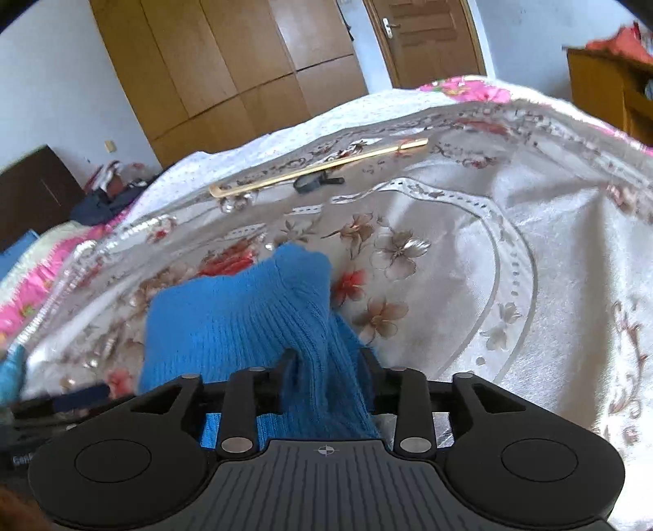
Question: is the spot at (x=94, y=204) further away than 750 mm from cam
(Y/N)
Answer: Y

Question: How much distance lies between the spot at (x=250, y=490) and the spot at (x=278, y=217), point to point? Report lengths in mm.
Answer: approx 407 mm

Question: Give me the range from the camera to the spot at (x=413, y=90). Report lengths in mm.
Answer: Looks like 847 mm.

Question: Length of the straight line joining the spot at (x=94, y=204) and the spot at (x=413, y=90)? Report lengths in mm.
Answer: That's roughly 1294 mm.

